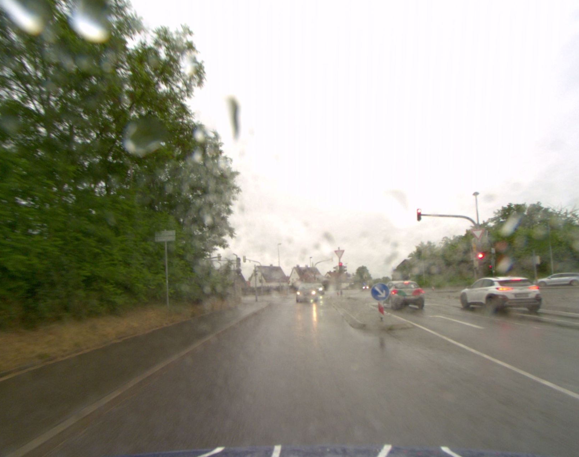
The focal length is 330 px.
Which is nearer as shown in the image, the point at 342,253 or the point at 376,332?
the point at 376,332

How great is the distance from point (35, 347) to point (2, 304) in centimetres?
109

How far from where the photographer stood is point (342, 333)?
998cm

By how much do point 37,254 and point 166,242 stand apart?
6084 mm

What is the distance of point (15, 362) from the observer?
17.8 feet

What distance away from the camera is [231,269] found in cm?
2099

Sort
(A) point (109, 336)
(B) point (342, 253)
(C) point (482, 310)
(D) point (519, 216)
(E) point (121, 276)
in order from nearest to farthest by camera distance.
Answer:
(A) point (109, 336) → (E) point (121, 276) → (C) point (482, 310) → (B) point (342, 253) → (D) point (519, 216)

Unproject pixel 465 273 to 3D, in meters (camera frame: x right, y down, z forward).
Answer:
(29.19, 7.72, 54.53)

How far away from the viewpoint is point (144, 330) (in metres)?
9.69

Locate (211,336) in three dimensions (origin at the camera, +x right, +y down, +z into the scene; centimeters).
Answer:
(-234, 319, 919)

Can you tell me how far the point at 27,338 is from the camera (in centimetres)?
636

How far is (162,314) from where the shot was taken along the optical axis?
11.9 metres

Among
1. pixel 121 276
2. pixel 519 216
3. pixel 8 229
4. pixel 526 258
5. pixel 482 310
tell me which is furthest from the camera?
pixel 519 216

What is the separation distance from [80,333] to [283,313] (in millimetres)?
10837

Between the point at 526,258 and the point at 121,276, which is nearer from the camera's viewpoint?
the point at 121,276

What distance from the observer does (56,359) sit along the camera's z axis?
6074mm

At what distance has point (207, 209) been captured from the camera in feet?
58.7

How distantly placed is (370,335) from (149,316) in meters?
7.75

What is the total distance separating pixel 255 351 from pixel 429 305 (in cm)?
1590

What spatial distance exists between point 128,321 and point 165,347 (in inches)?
118

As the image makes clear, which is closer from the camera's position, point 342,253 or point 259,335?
point 259,335

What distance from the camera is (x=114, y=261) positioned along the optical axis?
9.37 m

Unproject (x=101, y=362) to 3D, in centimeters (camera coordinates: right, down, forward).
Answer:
(-394, 278, 630)
